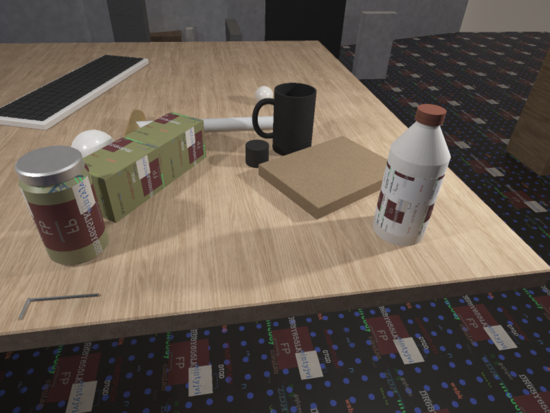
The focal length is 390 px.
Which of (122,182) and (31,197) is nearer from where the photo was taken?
(31,197)

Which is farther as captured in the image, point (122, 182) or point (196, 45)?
point (196, 45)

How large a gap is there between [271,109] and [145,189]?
15.27 inches

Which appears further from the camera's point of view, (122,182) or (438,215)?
(438,215)

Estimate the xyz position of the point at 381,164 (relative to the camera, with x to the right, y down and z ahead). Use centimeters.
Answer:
(17.1, -6.6, 62.3)

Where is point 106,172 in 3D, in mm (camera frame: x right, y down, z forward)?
(-211, -43, 488)

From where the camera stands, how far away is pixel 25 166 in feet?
1.272

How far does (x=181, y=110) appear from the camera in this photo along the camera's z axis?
0.822 m

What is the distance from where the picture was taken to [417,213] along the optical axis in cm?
46.7

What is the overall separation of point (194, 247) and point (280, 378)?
847 mm

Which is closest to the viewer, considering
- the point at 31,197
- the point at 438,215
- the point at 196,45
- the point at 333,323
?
the point at 31,197

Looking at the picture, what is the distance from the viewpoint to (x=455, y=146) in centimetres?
246.6

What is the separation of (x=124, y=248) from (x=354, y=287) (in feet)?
0.917

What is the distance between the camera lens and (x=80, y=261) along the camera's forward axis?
17.58 inches

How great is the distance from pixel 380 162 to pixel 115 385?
101.5 cm

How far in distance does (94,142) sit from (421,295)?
1.612 ft

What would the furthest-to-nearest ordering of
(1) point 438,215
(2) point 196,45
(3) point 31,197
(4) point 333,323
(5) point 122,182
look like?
(4) point 333,323, (2) point 196,45, (1) point 438,215, (5) point 122,182, (3) point 31,197

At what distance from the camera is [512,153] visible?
2.381 m

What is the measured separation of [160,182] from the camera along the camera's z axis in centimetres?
57.4

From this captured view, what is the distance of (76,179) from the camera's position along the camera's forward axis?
0.403 metres

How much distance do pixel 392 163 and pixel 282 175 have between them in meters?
0.183

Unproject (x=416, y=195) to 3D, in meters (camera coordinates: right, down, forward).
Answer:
(0.164, -0.013, 0.452)

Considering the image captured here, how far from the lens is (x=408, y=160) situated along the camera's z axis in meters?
0.434
